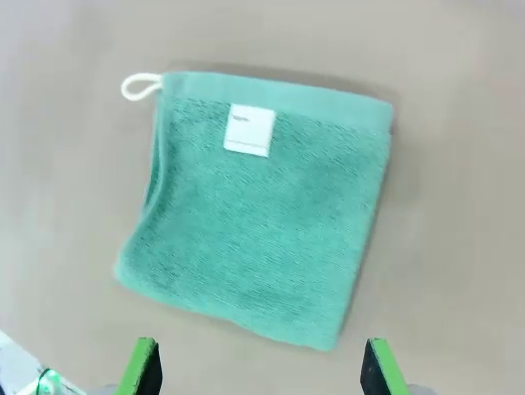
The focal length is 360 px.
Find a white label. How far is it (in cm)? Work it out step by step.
Position in the image: (248, 131)
Opposite edges: (245, 152), (253, 106)
Span in the image = √((253 - 245)² + (152 - 106)²) = 47 px
Real span ≈ 3.1 cm
Distance from the camera = focal length × real span / span in the image = 360 × 3.1 / 47 = 23.7 cm
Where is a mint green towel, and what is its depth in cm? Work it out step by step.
Position in the image: (250, 241)
Opposite edges: (227, 318), (283, 83)
Span in the image = √((283 - 227)² + (318 - 83)²) = 242 px
Real span ≈ 17.0 cm
Distance from the camera = focal length × real span / span in the image = 360 × 17.0 / 242 = 25.3 cm
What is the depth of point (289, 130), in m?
0.227
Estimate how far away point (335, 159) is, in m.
0.224
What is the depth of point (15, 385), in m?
0.548
